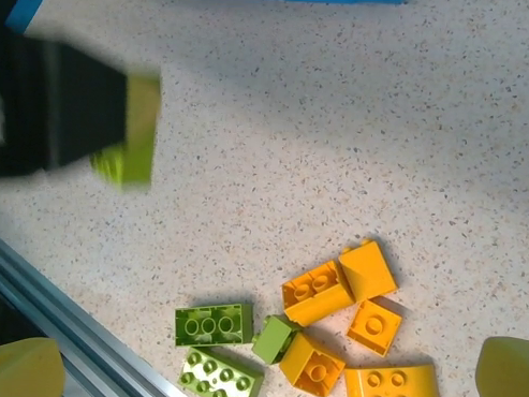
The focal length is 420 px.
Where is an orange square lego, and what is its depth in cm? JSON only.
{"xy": [373, 327], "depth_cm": 30.8}
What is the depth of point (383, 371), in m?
0.289
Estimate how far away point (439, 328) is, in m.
0.298
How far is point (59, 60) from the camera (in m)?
0.160
